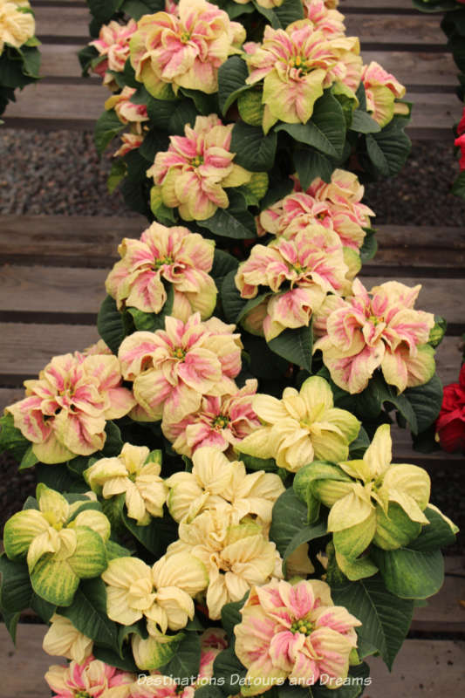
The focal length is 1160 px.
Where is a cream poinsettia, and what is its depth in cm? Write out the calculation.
Position in the image: (367, 497)
Edge pixels: (296, 490), (427, 504)
Size in the image = sqrt((427 - 296)**2 + (504 - 490)**2) = 132 px
Actual size ~ 14.0 cm
Distance from the camera = focal length * actual size / size in the image = 1160 * 14.0 / 132 = 123.0 cm
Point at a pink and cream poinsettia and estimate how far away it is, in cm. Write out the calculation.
Position in the image: (71, 406)
Edge pixels: (30, 441), (119, 365)
Size in the image = sqrt((119 - 30)**2 + (441 - 365)**2) = 117 px
Actual size ~ 15.1 cm
Distance from the camera = focal length * actual size / size in the image = 1160 * 15.1 / 117 = 149.7 cm
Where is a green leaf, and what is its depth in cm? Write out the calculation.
Position in the image: (376, 615)
Edge pixels: (352, 582), (400, 648)
Size in the image = sqrt((400 - 352)**2 + (648 - 582)**2) = 82 px
Actual size ~ 8.9 cm
Distance from the camera = focal length * actual size / size in the image = 1160 * 8.9 / 82 = 125.9 cm
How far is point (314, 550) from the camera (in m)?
1.35
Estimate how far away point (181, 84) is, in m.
1.75
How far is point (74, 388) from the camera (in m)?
1.51
